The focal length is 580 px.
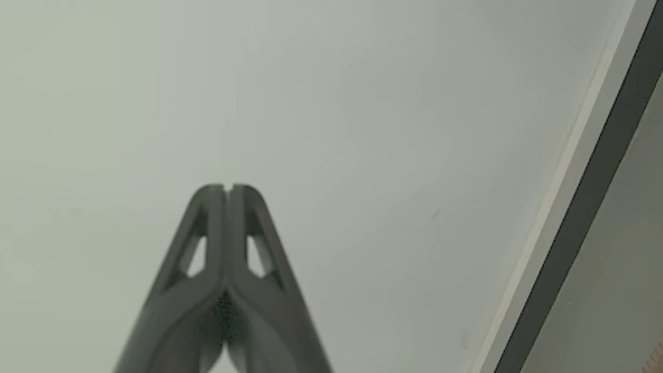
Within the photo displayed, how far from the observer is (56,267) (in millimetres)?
627

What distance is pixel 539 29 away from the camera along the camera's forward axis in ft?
1.990

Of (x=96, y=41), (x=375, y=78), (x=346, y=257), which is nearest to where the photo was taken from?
(x=96, y=41)

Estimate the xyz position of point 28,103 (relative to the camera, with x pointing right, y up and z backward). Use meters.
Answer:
(-0.305, 0.083, -0.525)

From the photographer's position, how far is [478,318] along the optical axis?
80.1cm

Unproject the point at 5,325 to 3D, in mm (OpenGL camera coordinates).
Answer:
(-407, -176, -654)

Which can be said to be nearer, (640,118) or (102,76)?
(102,76)

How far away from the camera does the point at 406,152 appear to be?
0.647 m

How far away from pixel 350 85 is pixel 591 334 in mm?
431

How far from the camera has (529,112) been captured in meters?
0.655

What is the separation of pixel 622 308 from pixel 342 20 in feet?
1.494

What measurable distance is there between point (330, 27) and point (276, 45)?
5.5 centimetres

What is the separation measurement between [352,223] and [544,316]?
1.037 feet

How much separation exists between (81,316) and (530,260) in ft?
1.840

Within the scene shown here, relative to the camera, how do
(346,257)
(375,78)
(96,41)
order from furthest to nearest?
(346,257)
(375,78)
(96,41)

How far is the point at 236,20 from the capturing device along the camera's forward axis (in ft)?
1.741

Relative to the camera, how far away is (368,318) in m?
0.763

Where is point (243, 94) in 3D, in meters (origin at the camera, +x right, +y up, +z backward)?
(-0.092, 0.094, -0.570)

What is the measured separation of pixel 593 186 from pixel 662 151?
82 mm

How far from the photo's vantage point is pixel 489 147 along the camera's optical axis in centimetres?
66.7

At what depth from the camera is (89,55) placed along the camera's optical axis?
0.515 metres

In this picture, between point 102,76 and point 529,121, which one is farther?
point 529,121

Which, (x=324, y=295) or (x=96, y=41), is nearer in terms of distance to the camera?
(x=96, y=41)
